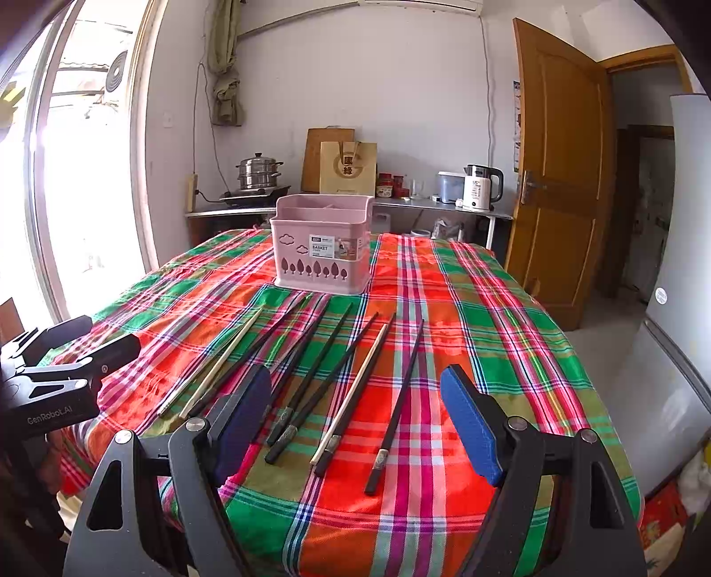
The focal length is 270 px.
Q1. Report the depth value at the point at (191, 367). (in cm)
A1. That's 25.2 cm.

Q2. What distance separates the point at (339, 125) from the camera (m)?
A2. 1.523 m or so.

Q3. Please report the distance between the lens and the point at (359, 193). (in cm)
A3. Approximately 145.4 cm.

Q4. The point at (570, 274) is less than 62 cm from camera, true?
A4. No.

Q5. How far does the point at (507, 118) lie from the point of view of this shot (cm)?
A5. It's roughly 130.9 cm from the lens.

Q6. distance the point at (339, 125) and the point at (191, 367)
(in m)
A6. Somewhere around 1.746 m.

